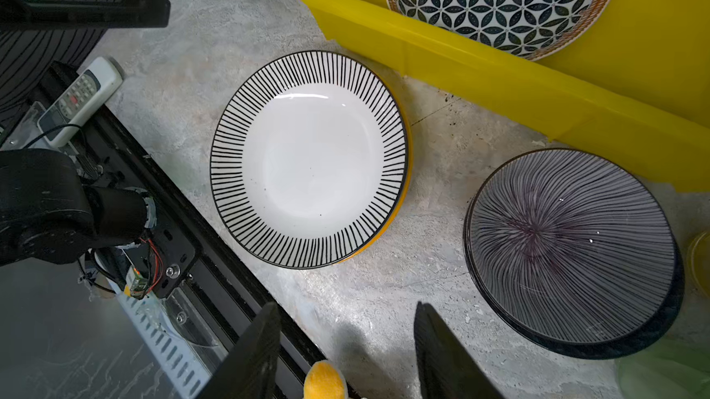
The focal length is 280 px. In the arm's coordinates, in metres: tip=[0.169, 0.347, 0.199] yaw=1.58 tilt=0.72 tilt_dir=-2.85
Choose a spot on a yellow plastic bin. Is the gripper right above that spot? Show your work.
Yellow plastic bin: pixel (659, 39)
Where the gripper would land: (387, 258)
Error right in the picture ≈ 0.255 m
Error up in the picture ≈ 0.185 m
Picture right, in the arm's axes = (cos(yaw), sin(yaw)) = (cos(1.58), sin(1.58)) = (-0.009, 1.000)
Picture up, in the arm's axes = (-sin(yaw), cos(yaw)) = (-1.000, -0.009)
Move = error right * picture right + error up * picture up = 0.255 * (-0.009, 1.000) + 0.185 * (-1.000, -0.009) = (-0.187, 0.253) m
Target = tip + move = (0.169, 0.347) + (-0.187, 0.253) = (-0.018, 0.600) m
Length of the move = sqrt((-0.187)^2 + 0.253^2) = 0.315 m
Lined up (within 0.02 m)? 0.315 >= 0.02, so no
